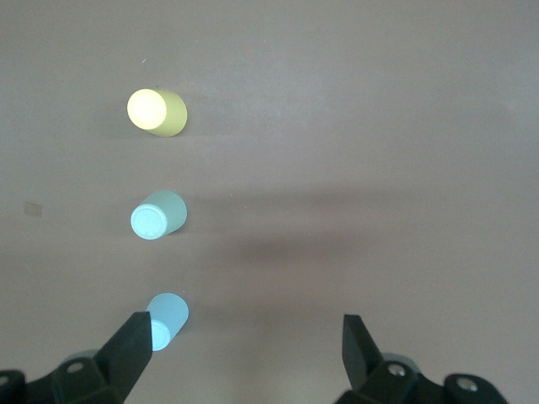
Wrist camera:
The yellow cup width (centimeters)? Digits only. 6.6
